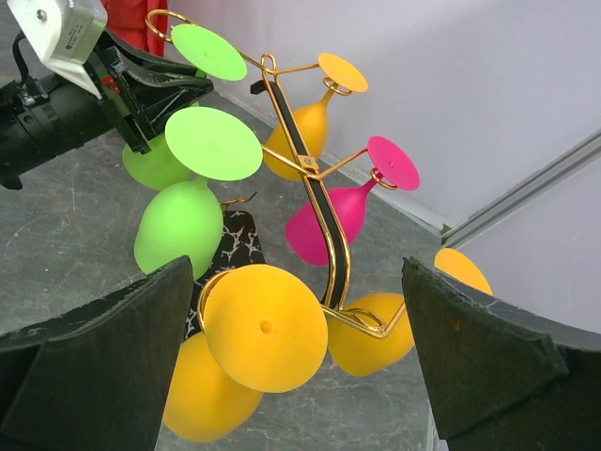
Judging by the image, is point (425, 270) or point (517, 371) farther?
point (425, 270)

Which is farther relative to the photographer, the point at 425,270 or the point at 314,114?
the point at 314,114

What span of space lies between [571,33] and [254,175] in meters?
0.541

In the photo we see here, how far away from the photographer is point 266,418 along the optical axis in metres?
0.469

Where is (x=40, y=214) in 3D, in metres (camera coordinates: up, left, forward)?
(0.016, 0.341, 0.477)

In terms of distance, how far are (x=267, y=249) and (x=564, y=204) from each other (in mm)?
521

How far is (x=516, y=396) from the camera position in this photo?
72 mm

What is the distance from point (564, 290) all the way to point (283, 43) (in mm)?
613

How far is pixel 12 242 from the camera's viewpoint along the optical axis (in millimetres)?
444

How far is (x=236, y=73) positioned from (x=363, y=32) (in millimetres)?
356

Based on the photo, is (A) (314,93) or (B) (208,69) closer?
(B) (208,69)

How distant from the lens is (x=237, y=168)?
0.271 meters

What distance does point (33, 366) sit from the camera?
0.197 ft

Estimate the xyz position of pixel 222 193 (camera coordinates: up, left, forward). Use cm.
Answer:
(5.7, 13.4, 62.7)

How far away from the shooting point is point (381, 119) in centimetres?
71.1

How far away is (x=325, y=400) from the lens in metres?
0.518

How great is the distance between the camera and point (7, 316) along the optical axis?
40.4cm

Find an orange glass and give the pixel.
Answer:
(265,327)
